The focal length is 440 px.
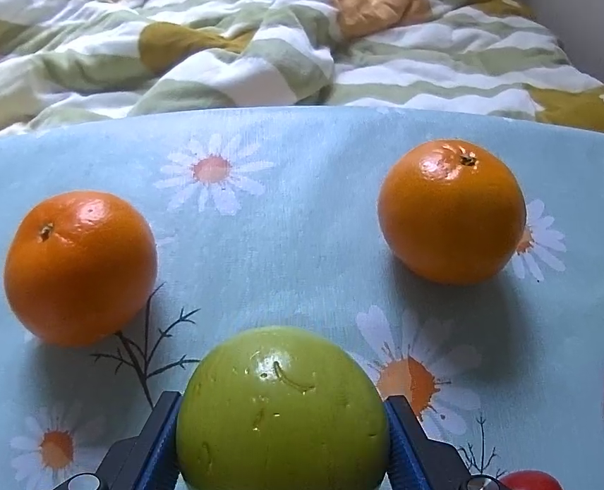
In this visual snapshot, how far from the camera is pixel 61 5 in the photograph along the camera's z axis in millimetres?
645

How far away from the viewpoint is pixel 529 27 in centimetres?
70.8

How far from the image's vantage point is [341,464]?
0.09m

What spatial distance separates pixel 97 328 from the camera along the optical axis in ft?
0.43

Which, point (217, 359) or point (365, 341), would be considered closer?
point (217, 359)

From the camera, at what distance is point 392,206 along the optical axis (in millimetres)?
155

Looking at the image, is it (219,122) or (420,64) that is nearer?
(219,122)

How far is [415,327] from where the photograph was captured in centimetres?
16.0

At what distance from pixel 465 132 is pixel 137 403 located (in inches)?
8.54

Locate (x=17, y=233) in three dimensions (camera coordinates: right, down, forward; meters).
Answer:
(-0.100, -0.006, 0.130)

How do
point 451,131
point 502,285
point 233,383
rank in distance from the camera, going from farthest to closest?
point 451,131 > point 502,285 > point 233,383

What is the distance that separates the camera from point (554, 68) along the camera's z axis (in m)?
0.58

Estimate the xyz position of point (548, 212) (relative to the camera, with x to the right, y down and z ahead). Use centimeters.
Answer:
(12.8, -2.0, 20.1)

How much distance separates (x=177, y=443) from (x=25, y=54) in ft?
2.65

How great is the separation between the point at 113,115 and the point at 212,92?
0.18m

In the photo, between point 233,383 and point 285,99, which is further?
point 285,99

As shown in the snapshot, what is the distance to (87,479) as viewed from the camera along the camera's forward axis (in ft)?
0.23

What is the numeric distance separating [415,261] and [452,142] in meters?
0.05

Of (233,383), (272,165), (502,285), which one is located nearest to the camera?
(233,383)

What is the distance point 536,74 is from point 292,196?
1.934 ft

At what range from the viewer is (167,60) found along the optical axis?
55.4 centimetres

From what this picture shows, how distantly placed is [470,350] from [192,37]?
567mm

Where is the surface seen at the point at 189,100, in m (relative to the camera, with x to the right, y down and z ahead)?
(-0.111, -0.147, 0.412)
